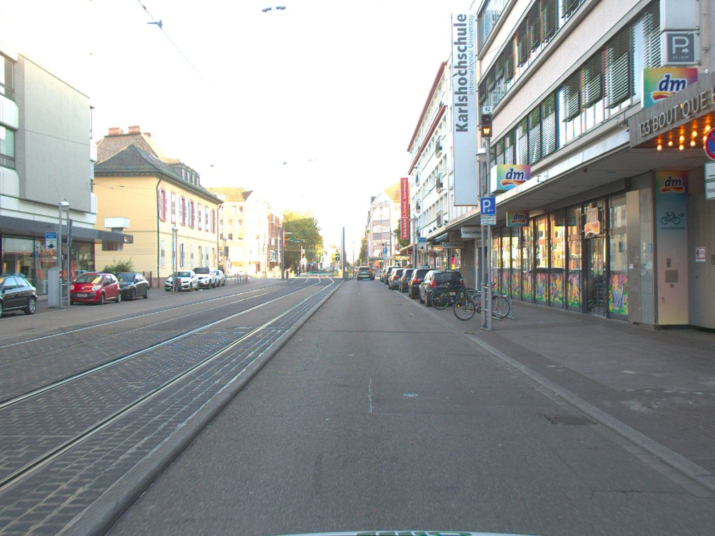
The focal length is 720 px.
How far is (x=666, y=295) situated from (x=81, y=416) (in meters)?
13.2

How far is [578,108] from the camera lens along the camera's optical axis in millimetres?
21473

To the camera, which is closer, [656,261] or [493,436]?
[493,436]

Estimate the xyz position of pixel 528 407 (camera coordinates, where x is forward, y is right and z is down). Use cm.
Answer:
(836, 199, 154)

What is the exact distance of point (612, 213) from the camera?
19.3 meters

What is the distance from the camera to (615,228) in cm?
1864

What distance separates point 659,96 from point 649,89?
24 centimetres

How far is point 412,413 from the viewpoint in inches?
308

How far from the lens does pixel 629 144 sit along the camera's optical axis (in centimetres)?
1321

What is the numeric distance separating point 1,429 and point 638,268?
14.2 m

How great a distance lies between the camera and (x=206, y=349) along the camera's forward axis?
13498 mm

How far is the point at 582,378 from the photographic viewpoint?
404 inches

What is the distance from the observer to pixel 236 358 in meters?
11.9

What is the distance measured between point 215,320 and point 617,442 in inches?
619

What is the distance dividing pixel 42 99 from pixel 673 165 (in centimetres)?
3249

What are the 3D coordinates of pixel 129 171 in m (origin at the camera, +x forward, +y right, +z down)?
(58.55, -18.34, -7.42)

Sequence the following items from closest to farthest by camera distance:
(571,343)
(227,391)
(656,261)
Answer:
(227,391), (571,343), (656,261)

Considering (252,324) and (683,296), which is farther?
(252,324)

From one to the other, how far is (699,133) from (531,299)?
1726 centimetres

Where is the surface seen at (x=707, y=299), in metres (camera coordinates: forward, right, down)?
(15.42, 7.57, 0.64)

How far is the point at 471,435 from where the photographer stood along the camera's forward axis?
22.5 feet

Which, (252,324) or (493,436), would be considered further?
(252,324)

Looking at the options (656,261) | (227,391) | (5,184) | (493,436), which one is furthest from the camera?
(5,184)
